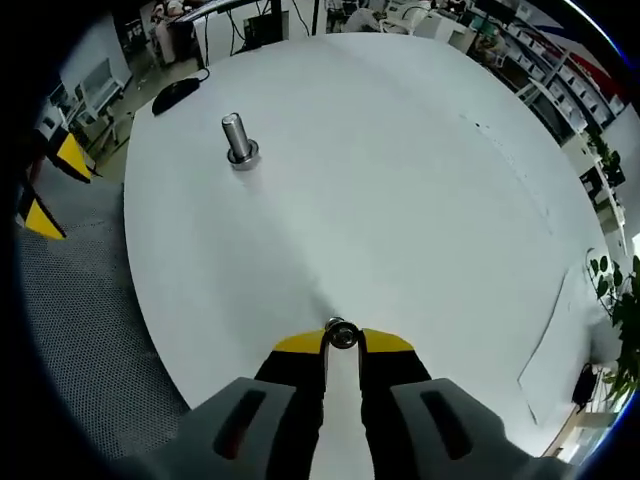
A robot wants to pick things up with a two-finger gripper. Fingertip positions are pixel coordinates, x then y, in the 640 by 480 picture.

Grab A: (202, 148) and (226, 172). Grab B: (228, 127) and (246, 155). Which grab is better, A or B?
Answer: B

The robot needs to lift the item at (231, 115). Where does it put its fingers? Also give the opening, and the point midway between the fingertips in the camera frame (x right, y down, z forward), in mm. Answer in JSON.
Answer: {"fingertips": [[214, 159], [260, 122]], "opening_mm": 63, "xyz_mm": [-98, -100, 181]}

